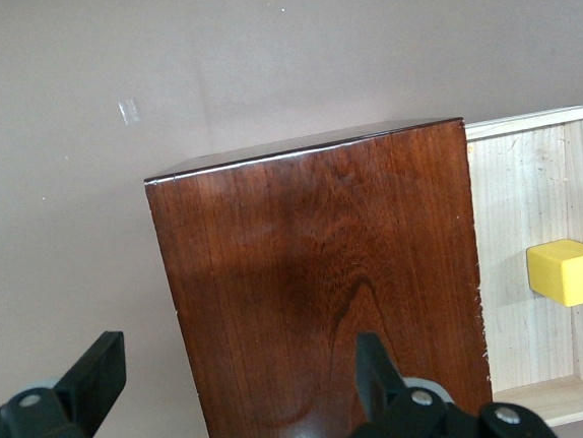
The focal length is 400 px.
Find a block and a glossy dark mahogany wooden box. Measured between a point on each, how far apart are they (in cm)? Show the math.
Block: at (557, 262), depth ≈ 39.1 cm
Glossy dark mahogany wooden box: at (304, 244), depth ≈ 32.0 cm
Gap in the image plane ≈ 26.3 cm
Depth gap = 39.1 - 32.0 = 7.1 cm
Total distance = sqrt(gap in the image plane^2 + depth gap^2) = sqrt(26.3^2 + 7.1^2) = 27.2 cm
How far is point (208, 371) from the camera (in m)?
0.338
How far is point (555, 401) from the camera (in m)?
0.427
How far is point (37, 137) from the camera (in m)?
0.503
